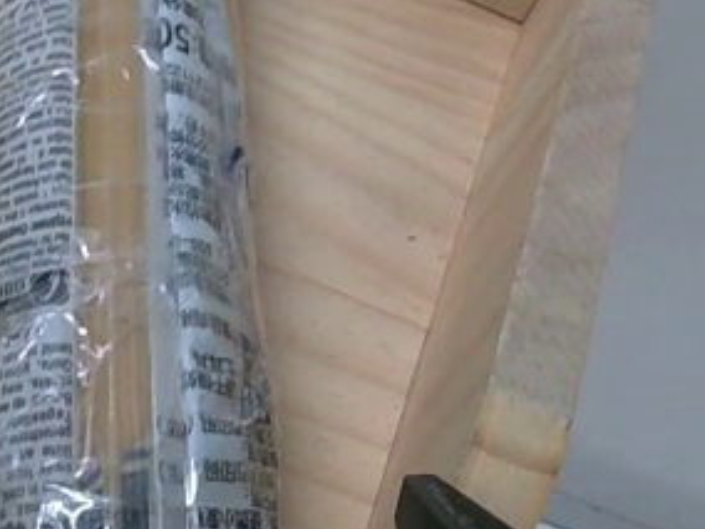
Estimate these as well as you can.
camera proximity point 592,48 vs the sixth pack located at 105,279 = sixth pack located at 105,279
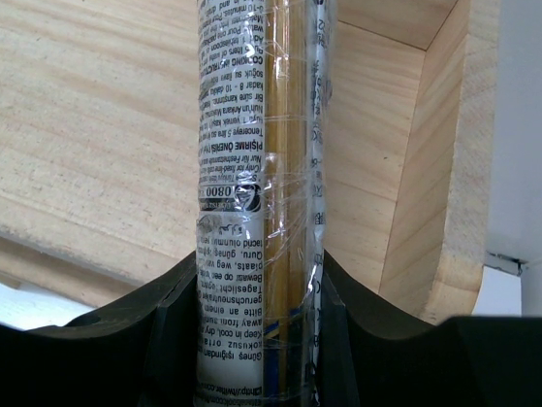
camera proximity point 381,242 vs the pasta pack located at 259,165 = pasta pack located at 259,165
